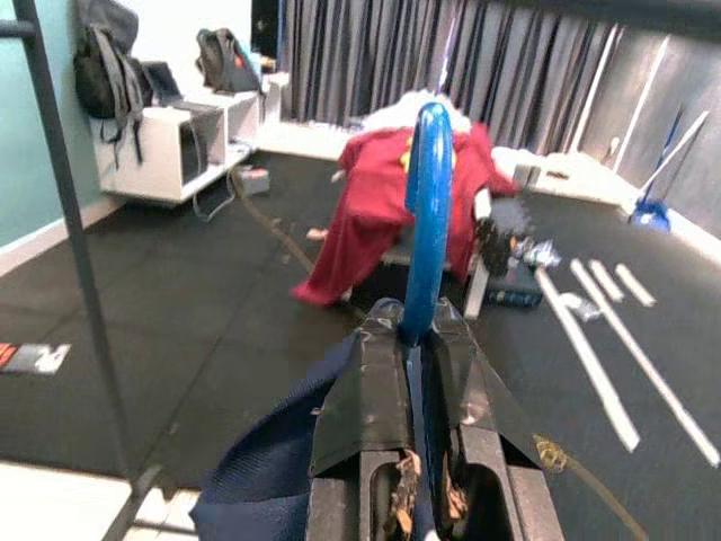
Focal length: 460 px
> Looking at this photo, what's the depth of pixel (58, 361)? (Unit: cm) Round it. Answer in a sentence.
The depth of pixel (58, 361) is 115 cm.
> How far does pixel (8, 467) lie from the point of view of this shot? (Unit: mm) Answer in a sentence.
The camera sees pixel (8, 467) at a depth of 912 mm.
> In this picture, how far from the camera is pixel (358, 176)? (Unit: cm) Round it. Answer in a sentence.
The camera is separated from pixel (358, 176) by 135 cm.
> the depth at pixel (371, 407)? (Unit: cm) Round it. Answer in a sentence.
Pixel (371, 407) is at a depth of 7 cm.
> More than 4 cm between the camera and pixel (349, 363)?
Yes.
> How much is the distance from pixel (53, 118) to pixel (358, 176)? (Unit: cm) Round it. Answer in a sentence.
The distance from pixel (53, 118) to pixel (358, 176) is 88 cm.
